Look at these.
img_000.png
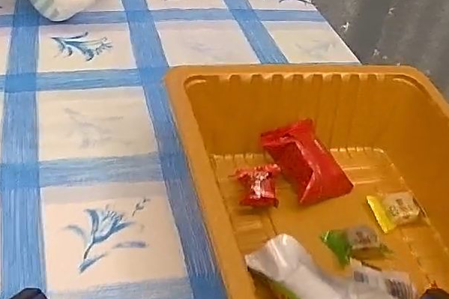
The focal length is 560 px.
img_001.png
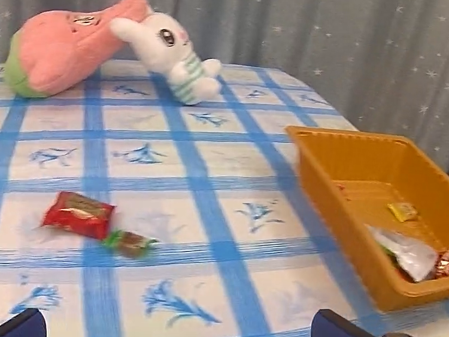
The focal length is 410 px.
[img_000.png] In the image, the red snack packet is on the right.
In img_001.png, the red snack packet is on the left.
